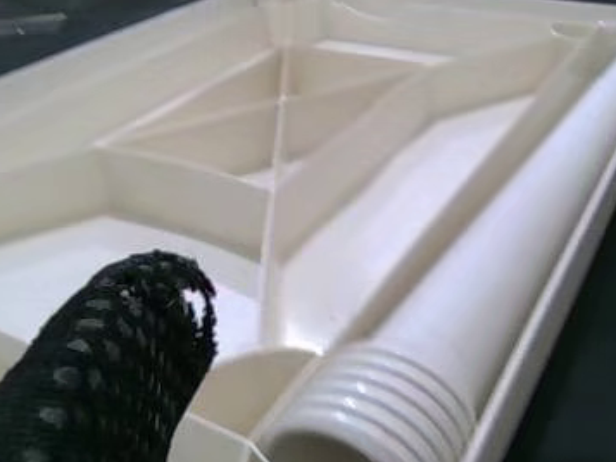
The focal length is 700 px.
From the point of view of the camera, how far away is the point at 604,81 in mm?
390

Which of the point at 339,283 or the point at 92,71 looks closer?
the point at 339,283

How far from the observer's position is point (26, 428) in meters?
0.063

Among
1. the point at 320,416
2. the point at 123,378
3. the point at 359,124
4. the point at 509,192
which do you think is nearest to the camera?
the point at 123,378

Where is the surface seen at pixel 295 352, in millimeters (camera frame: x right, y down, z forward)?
(-4, 40, 228)

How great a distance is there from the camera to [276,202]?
0.329 meters

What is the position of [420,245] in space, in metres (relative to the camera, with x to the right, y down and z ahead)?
(0.042, 0.006, 0.258)

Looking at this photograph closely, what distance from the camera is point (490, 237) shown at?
25.6 centimetres

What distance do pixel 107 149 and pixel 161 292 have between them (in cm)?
29.6

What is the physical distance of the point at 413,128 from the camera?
1.442ft

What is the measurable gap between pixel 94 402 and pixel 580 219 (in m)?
0.246

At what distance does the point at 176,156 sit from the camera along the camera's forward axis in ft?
1.268

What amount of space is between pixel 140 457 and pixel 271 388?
0.158 meters

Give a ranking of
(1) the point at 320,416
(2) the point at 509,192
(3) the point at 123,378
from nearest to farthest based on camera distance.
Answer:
(3) the point at 123,378, (1) the point at 320,416, (2) the point at 509,192

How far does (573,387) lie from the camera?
244 mm

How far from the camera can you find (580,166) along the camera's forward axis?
302mm

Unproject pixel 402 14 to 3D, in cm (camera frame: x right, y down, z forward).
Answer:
(7.6, -17.2, 55.6)

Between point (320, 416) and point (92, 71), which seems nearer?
point (320, 416)

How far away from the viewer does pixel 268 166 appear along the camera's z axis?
0.405 metres

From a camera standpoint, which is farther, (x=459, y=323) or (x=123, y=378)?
(x=459, y=323)

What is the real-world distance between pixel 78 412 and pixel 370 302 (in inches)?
6.43

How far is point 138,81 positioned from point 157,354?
1.418 ft

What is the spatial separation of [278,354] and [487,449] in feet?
0.245
